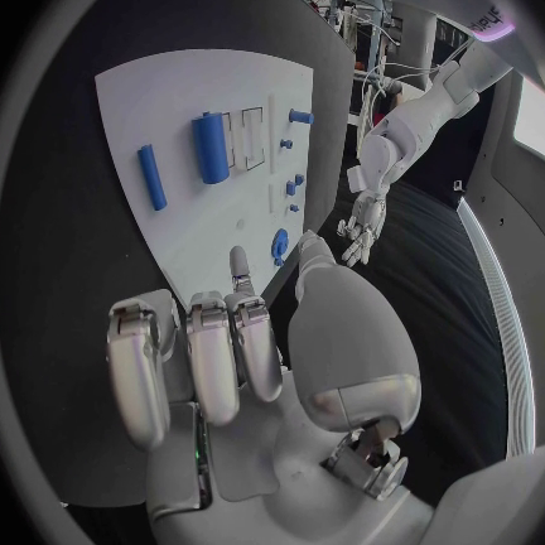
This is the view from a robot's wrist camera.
Lengthwise, the cylinder at (x=208, y=146) comes in at around six centimetres.
